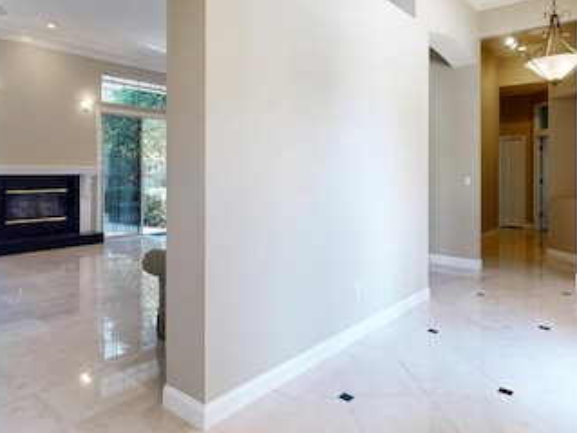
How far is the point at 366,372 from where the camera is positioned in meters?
3.13

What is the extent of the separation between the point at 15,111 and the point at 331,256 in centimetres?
612

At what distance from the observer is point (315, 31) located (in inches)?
119

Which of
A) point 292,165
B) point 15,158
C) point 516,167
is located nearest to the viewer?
point 292,165

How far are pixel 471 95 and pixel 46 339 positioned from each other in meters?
5.71

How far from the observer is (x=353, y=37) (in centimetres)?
345

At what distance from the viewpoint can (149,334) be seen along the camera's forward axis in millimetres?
3748

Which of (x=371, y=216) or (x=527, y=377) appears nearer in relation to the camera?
(x=527, y=377)

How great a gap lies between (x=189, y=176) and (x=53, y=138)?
244 inches

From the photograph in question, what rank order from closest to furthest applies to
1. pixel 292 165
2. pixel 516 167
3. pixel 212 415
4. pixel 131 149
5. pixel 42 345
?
pixel 212 415 < pixel 292 165 < pixel 42 345 < pixel 131 149 < pixel 516 167

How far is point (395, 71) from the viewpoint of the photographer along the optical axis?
4.05 meters

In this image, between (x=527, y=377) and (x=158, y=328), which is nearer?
(x=527, y=377)

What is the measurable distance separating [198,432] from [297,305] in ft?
3.17

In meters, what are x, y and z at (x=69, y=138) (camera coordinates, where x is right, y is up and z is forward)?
(-3.81, 1.37, 7.56)

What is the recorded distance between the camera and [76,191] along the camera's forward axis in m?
7.75

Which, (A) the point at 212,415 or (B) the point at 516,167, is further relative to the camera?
(B) the point at 516,167

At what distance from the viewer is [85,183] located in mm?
7847

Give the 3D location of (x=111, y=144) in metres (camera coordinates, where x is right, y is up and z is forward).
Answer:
(-3.39, 1.40, 8.33)

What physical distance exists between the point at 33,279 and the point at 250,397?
3.93 meters

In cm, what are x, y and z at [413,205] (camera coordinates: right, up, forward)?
(120, 13, 447)

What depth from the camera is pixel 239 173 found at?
8.15 feet

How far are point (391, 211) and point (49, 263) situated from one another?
4.89m

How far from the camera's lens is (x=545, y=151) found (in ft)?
32.4
